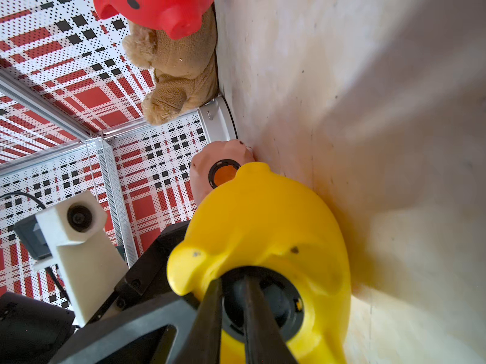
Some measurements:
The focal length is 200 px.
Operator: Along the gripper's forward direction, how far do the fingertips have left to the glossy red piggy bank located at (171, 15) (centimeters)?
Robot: 11.4
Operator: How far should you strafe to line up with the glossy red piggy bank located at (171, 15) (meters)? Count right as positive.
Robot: -0.044
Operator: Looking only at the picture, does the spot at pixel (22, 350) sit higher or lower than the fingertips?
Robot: Lower
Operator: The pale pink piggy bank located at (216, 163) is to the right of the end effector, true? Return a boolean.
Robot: False
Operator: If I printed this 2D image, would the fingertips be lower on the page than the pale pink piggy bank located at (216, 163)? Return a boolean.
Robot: True
